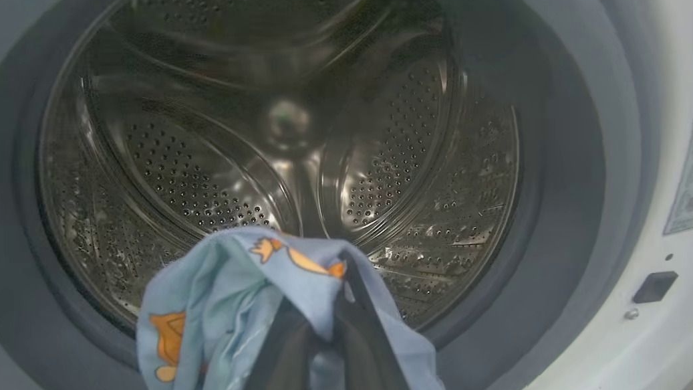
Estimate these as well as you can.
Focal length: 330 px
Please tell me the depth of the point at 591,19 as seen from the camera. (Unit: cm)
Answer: 10.6cm
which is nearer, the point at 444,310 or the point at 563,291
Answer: the point at 563,291
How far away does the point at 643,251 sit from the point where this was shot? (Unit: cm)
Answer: 18.4cm
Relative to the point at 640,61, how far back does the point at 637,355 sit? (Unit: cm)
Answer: 10.6cm
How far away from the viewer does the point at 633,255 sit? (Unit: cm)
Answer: 18.5cm
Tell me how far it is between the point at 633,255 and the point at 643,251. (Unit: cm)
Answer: 0.6cm
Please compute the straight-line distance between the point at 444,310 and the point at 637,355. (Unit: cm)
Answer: 13.4cm
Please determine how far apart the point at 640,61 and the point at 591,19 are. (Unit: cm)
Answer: 3.4cm
